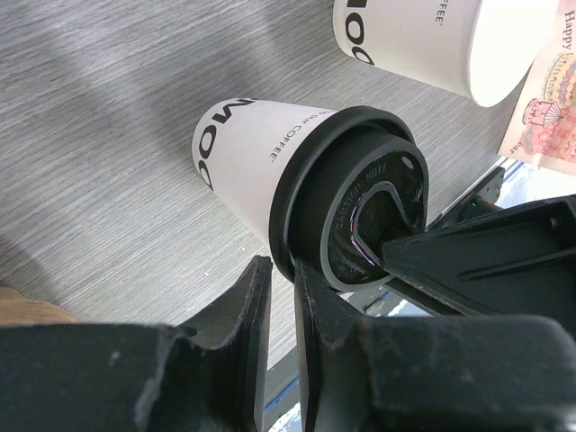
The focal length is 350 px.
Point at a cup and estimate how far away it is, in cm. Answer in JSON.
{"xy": [472, 49], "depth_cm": 16.9}
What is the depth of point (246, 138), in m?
0.164
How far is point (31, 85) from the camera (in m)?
0.157
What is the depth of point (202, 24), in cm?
19.2
